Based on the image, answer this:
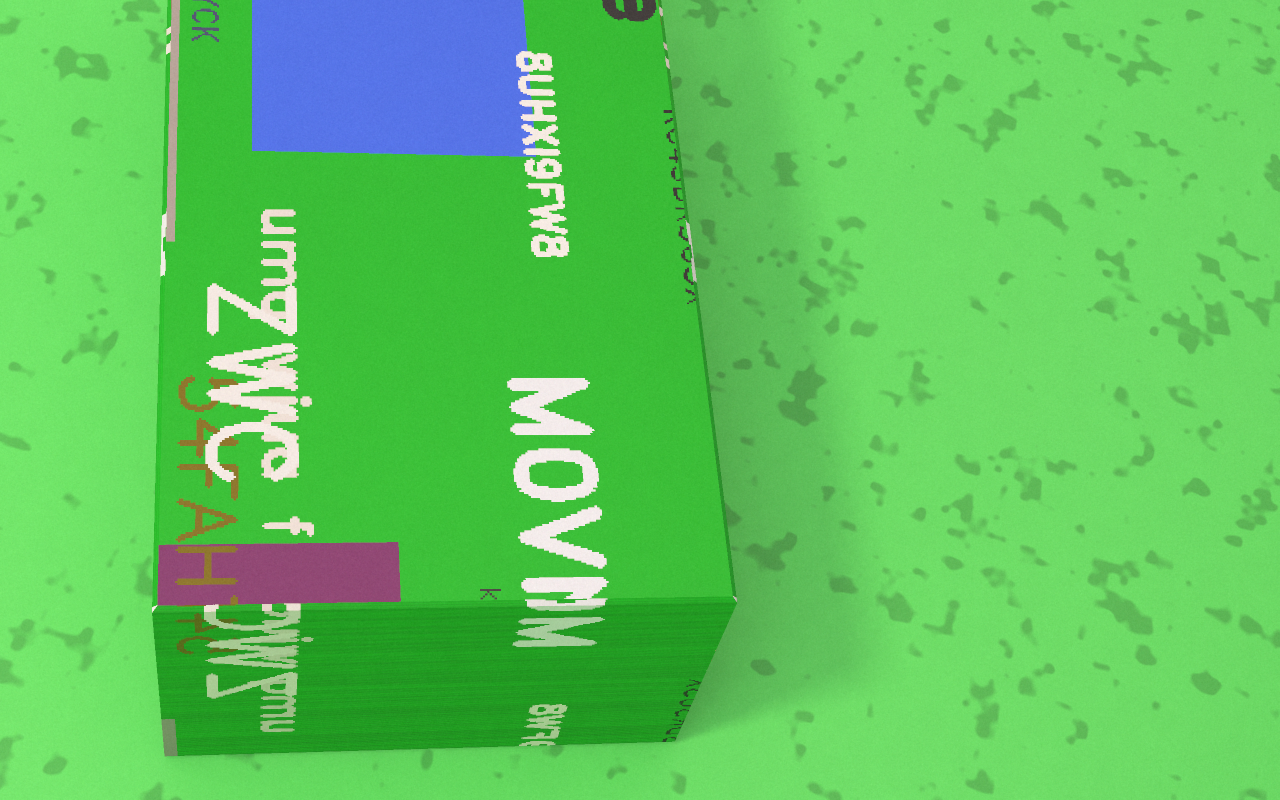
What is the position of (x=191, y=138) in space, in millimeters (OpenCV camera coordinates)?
(-78, -46, 373)

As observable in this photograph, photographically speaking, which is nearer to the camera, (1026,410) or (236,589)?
(236,589)

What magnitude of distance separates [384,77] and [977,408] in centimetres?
14.3

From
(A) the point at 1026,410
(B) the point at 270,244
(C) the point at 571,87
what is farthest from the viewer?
(A) the point at 1026,410

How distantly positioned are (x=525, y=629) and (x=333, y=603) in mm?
32

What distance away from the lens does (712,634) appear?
354 mm

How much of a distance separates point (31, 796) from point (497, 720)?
0.082 meters

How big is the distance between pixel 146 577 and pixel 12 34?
13.2 cm

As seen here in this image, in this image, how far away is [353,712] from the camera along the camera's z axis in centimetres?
36.9

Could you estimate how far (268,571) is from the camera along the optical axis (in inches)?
13.13

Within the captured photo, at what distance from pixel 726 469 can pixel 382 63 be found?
106 mm

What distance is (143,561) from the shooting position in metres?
0.397

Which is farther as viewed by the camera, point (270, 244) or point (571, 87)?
point (571, 87)

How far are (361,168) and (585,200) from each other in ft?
0.131

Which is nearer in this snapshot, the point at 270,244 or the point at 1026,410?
the point at 270,244

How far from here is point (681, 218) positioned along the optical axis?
0.381 metres

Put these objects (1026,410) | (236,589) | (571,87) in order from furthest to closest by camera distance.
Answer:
(1026,410), (571,87), (236,589)

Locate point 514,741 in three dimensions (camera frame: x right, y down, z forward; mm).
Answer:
(-23, 62, 387)

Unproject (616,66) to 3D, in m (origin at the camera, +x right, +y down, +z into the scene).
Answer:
(-0.004, -0.062, 0.397)

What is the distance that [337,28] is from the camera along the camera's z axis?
391mm

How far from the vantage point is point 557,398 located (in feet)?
1.174

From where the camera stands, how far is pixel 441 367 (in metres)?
0.357

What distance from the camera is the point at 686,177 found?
1.520 ft
